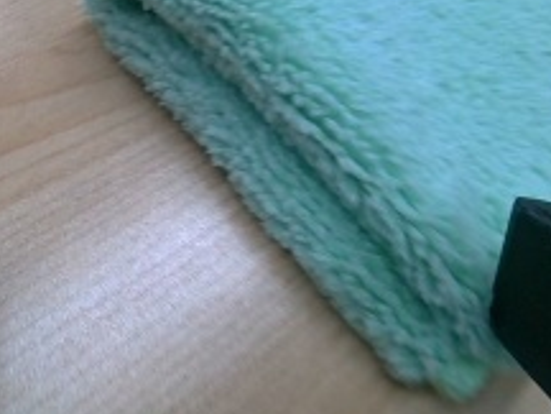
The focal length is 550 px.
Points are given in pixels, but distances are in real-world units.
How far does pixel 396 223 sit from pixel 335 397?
0.037 m

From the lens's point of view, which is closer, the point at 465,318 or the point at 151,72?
the point at 465,318

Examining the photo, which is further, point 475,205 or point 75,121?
point 75,121

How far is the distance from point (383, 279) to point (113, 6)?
71 mm

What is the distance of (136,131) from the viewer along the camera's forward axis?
12.1 centimetres

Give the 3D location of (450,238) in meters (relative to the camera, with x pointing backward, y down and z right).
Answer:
(-0.089, 0.005, 0.026)

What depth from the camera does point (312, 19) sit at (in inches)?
3.80

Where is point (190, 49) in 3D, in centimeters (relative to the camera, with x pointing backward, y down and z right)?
(-10.1, -2.9, -1.6)

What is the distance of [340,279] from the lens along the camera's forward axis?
0.096 meters

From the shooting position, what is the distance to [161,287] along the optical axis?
0.106 metres

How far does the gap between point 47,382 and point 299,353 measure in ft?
0.156

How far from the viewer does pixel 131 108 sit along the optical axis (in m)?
0.123

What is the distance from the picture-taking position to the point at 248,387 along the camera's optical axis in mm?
102

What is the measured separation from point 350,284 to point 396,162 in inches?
0.84

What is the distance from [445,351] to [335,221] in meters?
0.027

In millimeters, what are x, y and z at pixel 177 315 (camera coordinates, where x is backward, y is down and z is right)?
(-105, 21, -19)

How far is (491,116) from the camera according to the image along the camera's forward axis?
0.337 feet

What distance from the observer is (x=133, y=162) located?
0.383 ft

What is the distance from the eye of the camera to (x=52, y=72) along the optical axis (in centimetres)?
12.2

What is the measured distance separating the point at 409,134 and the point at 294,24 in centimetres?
2.6

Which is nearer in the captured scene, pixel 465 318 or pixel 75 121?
pixel 465 318
